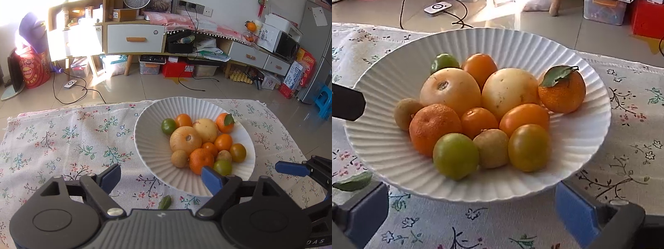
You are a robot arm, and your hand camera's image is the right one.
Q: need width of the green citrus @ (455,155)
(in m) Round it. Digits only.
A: 0.03
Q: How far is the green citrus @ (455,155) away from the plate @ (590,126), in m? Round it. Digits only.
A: 0.10
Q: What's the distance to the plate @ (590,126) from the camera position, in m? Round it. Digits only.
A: 0.24
